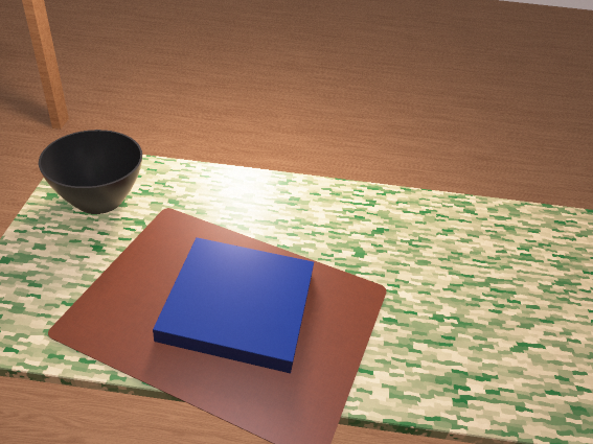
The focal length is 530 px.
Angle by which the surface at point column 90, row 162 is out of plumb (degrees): 28 deg
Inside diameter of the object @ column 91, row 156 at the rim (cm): 21.4 centimeters
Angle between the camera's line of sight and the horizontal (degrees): 42 deg
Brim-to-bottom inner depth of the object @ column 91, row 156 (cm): 11.7 centimeters
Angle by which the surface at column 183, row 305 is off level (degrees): 0 deg
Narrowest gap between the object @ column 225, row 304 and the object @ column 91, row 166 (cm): 19.4 centimeters
